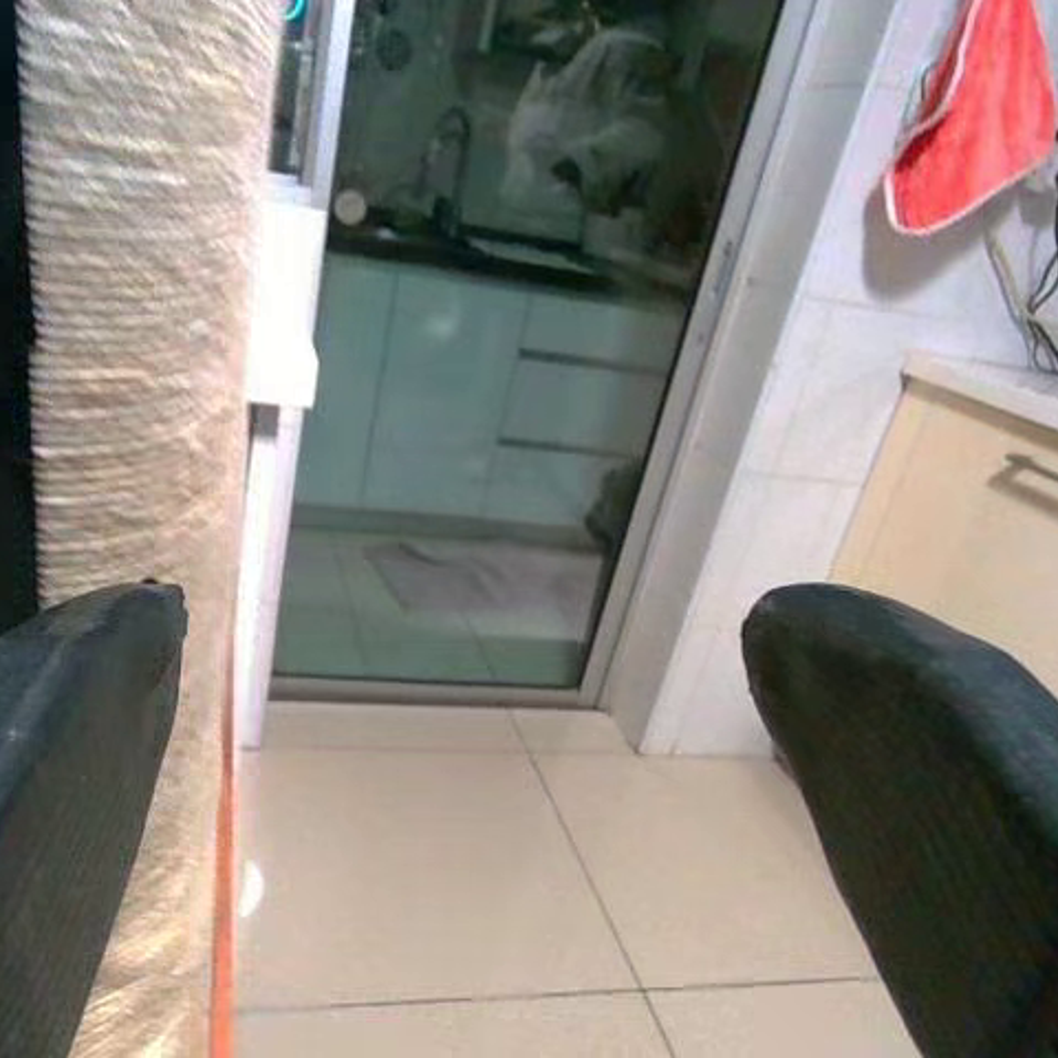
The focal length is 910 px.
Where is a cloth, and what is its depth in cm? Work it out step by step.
Pixel: (981, 131)
Opposite edges: (920, 98), (1052, 148)
Span in the image = √((1052 − 920)² + (148 − 98)²) = 141 px
Physical span ≈ 14.6 cm
Distance = focal length × physical span ÷ span in the image = 910 × 14.6 ÷ 141 = 94.2 cm
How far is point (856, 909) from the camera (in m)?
0.082
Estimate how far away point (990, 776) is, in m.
0.064
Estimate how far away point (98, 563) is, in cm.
11.2
